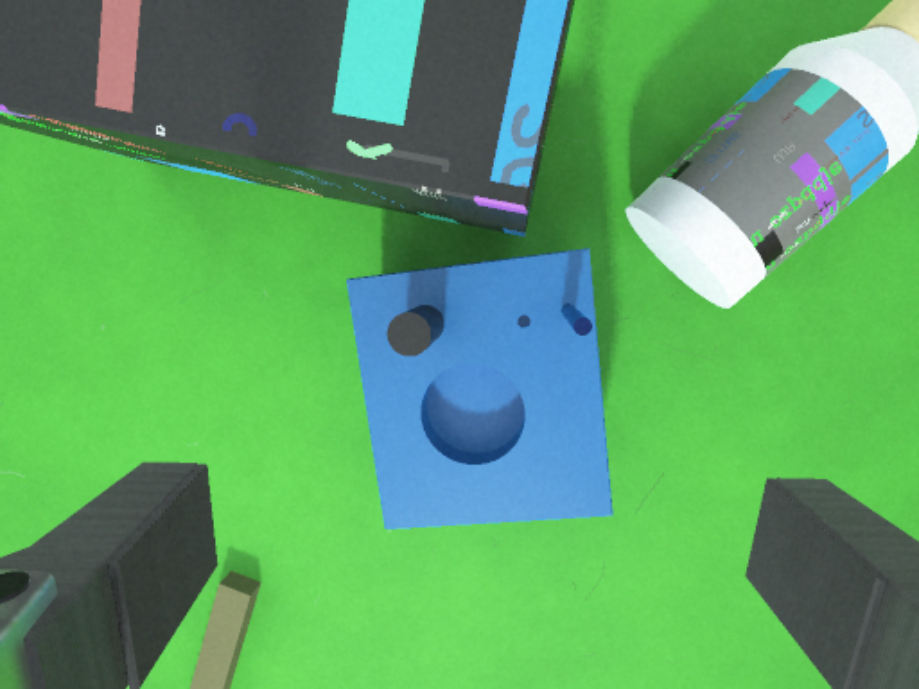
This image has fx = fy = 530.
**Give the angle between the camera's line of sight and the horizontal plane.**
approximately 79°

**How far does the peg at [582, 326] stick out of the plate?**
approximately 1.8 inches

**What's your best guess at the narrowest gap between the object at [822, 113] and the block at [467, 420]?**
approximately 0.9 inches

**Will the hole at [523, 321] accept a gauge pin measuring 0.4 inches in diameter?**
no

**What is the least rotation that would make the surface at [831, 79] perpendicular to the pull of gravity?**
approximately 29°

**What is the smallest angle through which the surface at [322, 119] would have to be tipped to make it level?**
approximately 0°

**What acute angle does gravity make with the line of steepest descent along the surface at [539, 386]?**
approximately 90°

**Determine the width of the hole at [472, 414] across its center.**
approximately 1.5 inches

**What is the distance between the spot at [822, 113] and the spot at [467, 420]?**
approximately 6.2 inches

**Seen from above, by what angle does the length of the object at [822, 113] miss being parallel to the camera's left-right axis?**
approximately 45°

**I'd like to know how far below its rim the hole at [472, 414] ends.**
approximately 0.5 inches

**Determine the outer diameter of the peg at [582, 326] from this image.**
approximately 0.2 inches

